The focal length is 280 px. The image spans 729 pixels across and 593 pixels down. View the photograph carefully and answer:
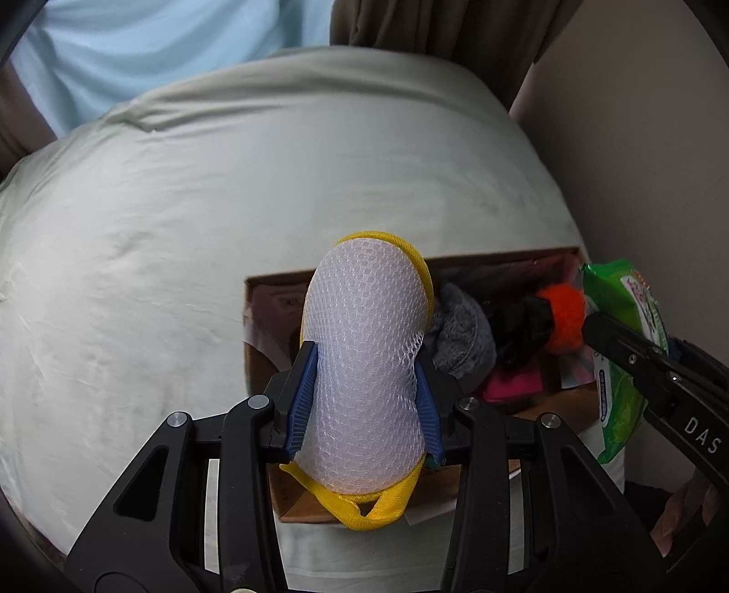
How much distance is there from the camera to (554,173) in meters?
0.544

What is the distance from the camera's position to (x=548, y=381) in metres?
0.258

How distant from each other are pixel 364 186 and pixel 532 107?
23.92 inches

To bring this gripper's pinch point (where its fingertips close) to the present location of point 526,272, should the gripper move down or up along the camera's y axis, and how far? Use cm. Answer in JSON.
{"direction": "up", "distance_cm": 4.7}

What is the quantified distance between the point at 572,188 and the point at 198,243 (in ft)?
2.412

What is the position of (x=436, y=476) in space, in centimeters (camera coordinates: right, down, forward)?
(5.3, 14.1, 16.7)

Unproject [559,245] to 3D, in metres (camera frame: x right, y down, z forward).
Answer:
(0.285, -0.058, 0.337)

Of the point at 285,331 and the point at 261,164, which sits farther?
the point at 261,164

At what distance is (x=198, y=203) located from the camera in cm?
31.8

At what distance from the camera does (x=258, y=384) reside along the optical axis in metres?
0.168

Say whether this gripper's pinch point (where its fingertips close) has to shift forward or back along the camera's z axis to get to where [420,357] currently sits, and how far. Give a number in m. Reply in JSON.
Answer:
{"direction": "back", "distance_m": 0.032}

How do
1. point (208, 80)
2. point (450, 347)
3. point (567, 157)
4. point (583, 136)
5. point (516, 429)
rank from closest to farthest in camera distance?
point (516, 429) → point (450, 347) → point (208, 80) → point (583, 136) → point (567, 157)

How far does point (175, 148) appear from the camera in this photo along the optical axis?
1.158 ft

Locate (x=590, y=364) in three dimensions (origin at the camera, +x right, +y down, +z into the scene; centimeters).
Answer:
(22.3, 7.8, 20.3)

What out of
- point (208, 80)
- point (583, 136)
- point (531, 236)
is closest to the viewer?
point (531, 236)

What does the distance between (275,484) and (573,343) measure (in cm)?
27.0

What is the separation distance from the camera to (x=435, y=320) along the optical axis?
0.671 ft

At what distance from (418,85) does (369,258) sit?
50.7 cm

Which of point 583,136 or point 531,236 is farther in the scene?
point 583,136

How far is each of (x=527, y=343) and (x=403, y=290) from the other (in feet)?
0.541

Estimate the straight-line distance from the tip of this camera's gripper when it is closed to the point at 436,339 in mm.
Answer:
88

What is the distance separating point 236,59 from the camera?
584 mm

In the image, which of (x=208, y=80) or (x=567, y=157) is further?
(x=567, y=157)

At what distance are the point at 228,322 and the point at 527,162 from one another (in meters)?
0.516

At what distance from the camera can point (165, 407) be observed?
0.742 feet

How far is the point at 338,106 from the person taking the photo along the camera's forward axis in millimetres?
406

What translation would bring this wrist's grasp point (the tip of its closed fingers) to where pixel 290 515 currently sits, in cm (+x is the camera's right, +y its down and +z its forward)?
(-4.7, 11.4, 0.2)
